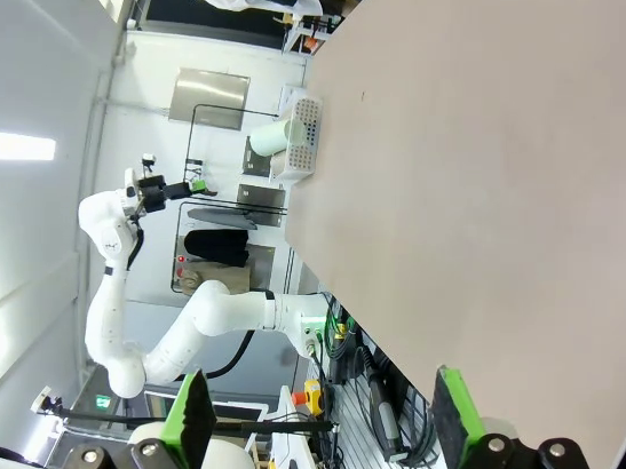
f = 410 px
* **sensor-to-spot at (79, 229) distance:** 346 cm
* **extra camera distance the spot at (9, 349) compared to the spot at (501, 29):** 189 cm
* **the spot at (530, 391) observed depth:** 25 cm
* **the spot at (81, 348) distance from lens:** 380 cm
